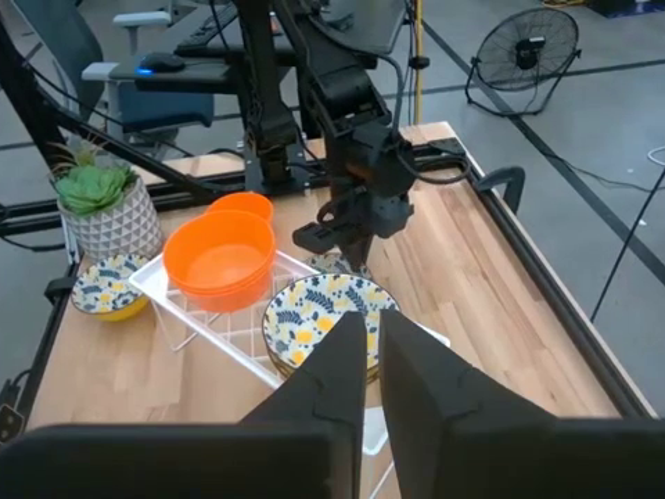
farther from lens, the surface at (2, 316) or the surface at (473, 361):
the surface at (2, 316)
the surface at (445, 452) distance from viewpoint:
6.5cm
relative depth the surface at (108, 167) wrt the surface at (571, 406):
16.7cm
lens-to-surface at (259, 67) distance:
69.7cm
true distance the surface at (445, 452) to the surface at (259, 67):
71.7cm
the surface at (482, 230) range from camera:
77.0cm
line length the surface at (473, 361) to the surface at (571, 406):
12.3cm
